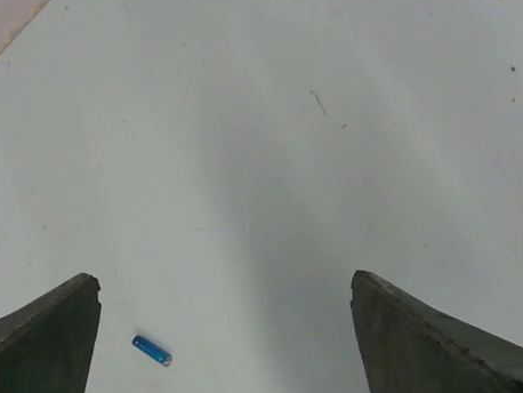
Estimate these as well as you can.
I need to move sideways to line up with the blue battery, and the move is seven centimetres to the left.
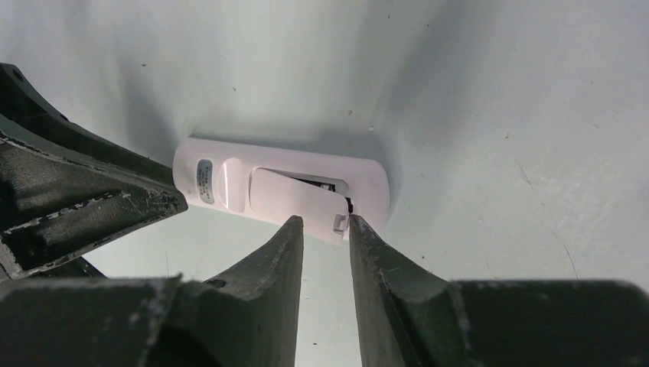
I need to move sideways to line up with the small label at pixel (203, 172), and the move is seven centimetres to the left.
